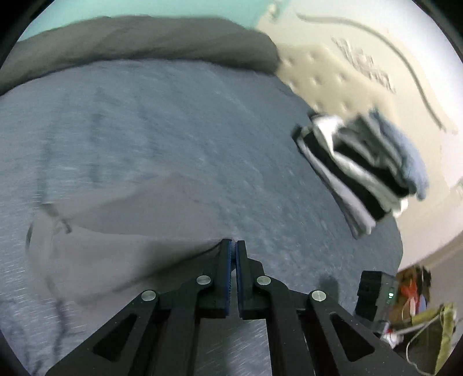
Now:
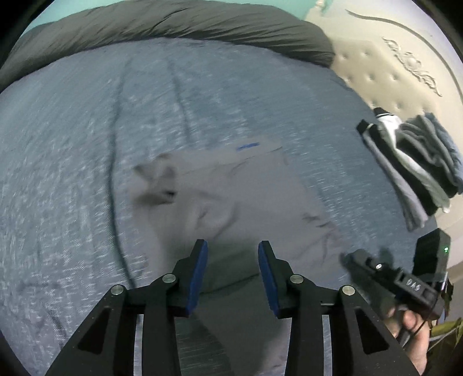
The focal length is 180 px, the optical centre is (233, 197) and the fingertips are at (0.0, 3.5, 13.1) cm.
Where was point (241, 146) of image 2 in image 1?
[139, 180]
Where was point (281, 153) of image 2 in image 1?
[178, 182]
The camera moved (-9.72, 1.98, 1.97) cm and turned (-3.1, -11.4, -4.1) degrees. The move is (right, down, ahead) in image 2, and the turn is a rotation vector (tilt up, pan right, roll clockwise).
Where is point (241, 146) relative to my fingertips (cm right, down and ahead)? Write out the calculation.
Match in image 1: (139, 180)
Lens distortion: too large to triangulate
Depth by eye ≈ 24.7 cm
Right of the camera ≈ 1.2 cm
Down from the camera ≈ -7.3 cm
Offset = (right, down, depth) - fingertips = (1.2, -7.3, 24.7) - (0.0, 3.5, 13.1) = (1.2, -10.8, 11.6) cm
If I closed now, would that point be between the fingertips? no
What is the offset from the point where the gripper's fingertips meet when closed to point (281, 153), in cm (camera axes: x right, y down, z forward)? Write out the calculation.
Match in image 1: (178, 182)
Lens distortion: small
With the camera's turn undone = (178, 182) rotated by (3.1, 11.4, 4.1) degrees = (217, 170)
Parallax in x = 217 - 281 = -64 px
Pixels from centre = 217 - 233 = -16 px
Depth = (focal length · move right - pixels from centre · move ahead) / parallax = (180 · (-9.72) - (-16) · 1.97) / (-64) = (-1749.6 - (-31.52)) / (-64) = -1718.08 / (-64) = 26.8 cm
Right of the camera ≈ 7.5 cm
Down from the camera ≈ -6.9 cm
Offset = (right, down, depth) - fingertips = (7.5, -6.9, 26.8) - (0.0, 3.5, 13.1) = (7.5, -10.4, 13.7) cm
If I closed now, would that point be between the fingertips? no
